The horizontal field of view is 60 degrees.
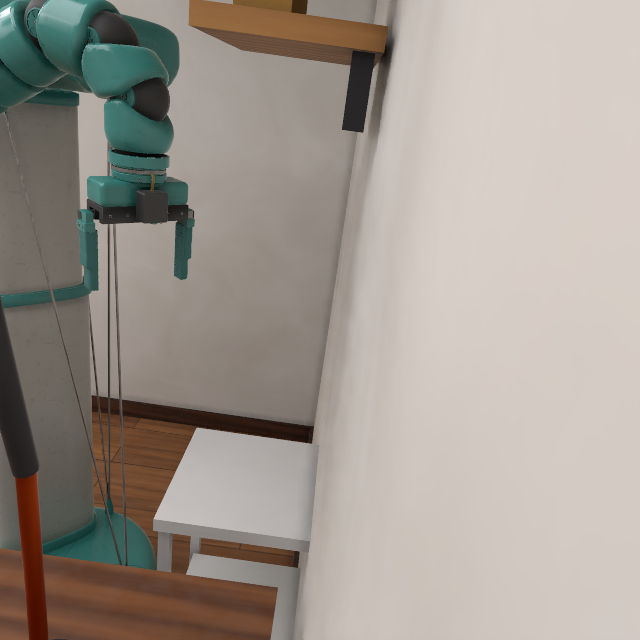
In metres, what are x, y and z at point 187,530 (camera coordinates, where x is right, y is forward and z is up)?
(-0.269, 1.131, -0.427)

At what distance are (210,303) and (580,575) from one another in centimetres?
248.6

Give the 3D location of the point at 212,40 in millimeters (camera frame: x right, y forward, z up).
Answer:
(-408, 2117, 1061)

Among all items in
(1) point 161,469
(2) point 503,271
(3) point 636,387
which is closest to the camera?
(3) point 636,387

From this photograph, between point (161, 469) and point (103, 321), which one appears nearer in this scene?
point (161, 469)

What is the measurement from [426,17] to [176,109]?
2045mm

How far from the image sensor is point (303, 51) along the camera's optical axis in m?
0.87

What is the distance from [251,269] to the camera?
2.44 metres

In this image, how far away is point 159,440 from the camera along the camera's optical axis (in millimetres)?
2580

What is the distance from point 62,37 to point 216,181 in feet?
5.71

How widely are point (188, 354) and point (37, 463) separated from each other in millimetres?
2020

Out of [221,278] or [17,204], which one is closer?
[17,204]

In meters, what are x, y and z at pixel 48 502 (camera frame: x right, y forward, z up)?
(-0.784, 1.611, -0.527)

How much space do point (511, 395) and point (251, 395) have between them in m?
2.60

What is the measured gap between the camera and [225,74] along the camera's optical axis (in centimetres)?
215.8

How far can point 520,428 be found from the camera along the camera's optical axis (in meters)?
0.11

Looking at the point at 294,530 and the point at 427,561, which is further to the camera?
the point at 294,530

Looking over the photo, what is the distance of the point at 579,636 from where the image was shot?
79mm

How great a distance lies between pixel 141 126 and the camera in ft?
2.03

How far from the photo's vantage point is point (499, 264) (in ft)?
0.46

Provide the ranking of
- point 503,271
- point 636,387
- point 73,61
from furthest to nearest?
point 73,61
point 503,271
point 636,387

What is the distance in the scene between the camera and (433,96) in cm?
29.4

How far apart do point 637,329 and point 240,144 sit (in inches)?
91.18
